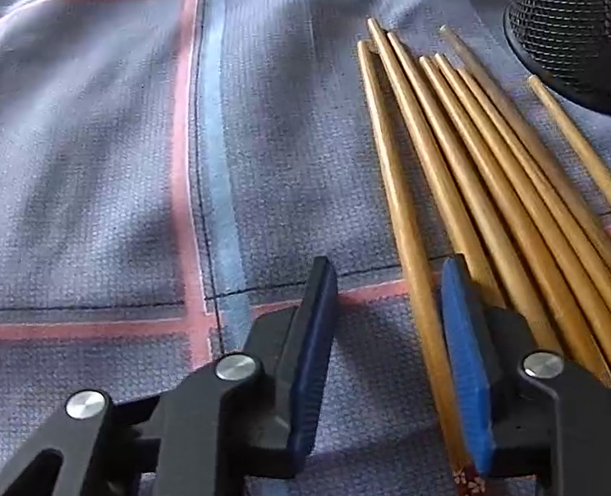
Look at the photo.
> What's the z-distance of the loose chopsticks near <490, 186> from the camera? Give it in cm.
I'd estimate 14.1 cm.
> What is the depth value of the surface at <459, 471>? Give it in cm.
Roughly 11.0 cm.
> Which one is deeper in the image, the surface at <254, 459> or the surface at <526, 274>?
The surface at <526, 274> lies farther out.
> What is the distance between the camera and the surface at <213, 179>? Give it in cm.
The camera is 14.6 cm from the surface at <213, 179>.
